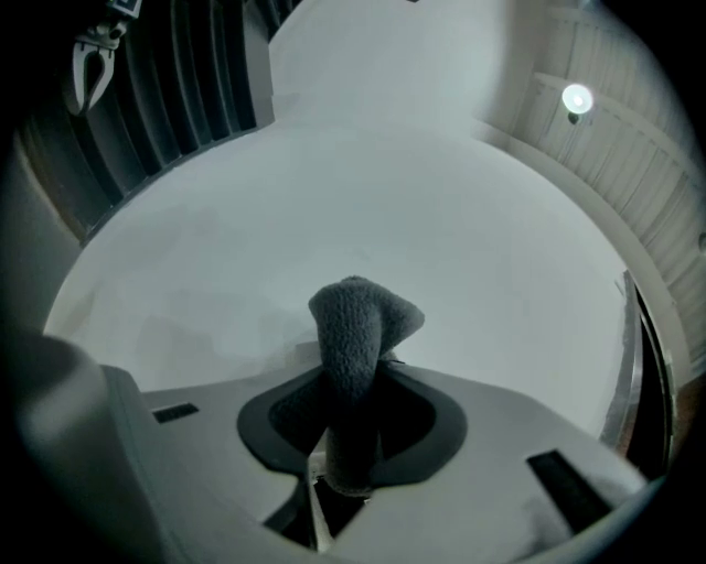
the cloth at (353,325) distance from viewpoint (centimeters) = 8.3
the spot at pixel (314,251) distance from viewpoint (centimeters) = 19.1
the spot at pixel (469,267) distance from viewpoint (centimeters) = 18.7
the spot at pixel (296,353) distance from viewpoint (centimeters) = 12.6
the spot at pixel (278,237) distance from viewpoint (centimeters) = 20.4
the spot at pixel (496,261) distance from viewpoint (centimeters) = 19.7
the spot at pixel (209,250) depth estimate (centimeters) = 18.8
